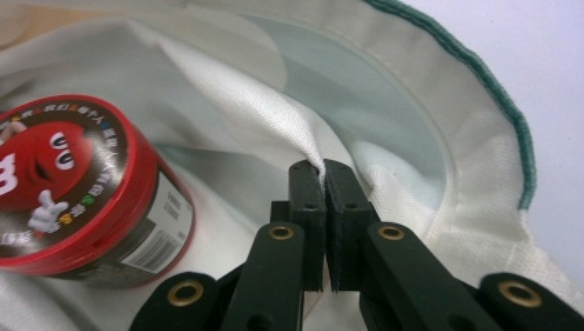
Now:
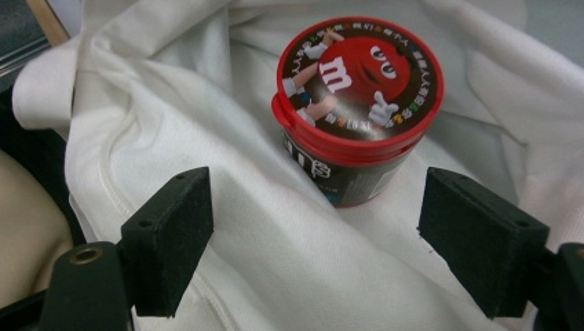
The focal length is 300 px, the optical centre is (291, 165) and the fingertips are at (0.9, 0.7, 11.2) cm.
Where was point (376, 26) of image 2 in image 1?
[72, 105]
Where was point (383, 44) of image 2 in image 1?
[69, 128]
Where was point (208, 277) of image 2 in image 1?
out of view
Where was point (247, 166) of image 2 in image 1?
out of view
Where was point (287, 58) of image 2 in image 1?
out of view
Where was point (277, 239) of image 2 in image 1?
out of view
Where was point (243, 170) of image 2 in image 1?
out of view
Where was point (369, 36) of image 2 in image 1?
[58, 120]
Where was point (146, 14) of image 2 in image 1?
out of view
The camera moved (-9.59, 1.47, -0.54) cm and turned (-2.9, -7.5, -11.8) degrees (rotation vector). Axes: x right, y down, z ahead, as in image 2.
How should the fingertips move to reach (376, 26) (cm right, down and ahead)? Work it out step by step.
Same point in image 1: (72, 105)
Lens distortion: small
With the camera's turn undone = (72, 105) rotated by (2.9, 7.5, 11.8) degrees = (141, 57)
Shift in x = 141 - 376 = -235 px
Pixels from centre = 141 - 291 = -150 px
Depth = (focal length × move right - pixels from centre × move ahead) / shift = (300 × (-9.59) - (-150) × (-0.54)) / (-235) = (-2877 - 81) / (-235) = -2958 / (-235) = 12.6 cm
Right of the camera = (x - centre x) × depth / focal length = (376 - 291) × 12.6 / 300 = 3.6 cm
Down from the camera = (y - centre y) × depth / focal length = (26 - 165) × 12.6 / 300 = -5.8 cm
Offset = (right, down, depth) - fingertips = (3.6, -5.8, 12.6) - (0.9, 0.7, 11.2) = (2.7, -6.5, 1.4) cm
Between the fingers? no
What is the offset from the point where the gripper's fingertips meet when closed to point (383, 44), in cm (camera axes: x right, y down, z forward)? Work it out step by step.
Same point in image 1: (69, 128)
Lens distortion: small
With the camera's turn undone = (69, 128) rotated by (2.9, 7.5, 11.8) degrees = (135, 78)
Shift in x = 135 - 383 = -248 px
Pixels from centre = 135 - 291 = -156 px
Depth = (focal length × move right - pixels from centre × move ahead) / shift = (300 × (-9.59) - (-156) × (-0.54)) / (-248) = (-2877 - 84.24) / (-248) = -2961.24 / (-248) = 11.9 cm
Right of the camera = (x - centre x) × depth / focal length = (383 - 291) × 11.9 / 300 = 3.6 cm
Down from the camera = (y - centre y) × depth / focal length = (44 - 165) × 11.9 / 300 = -4.8 cm
Offset = (right, down, depth) - fingertips = (3.6, -4.8, 11.9) - (0.9, 0.7, 11.2) = (2.7, -5.5, 0.7) cm
Between the fingers? no
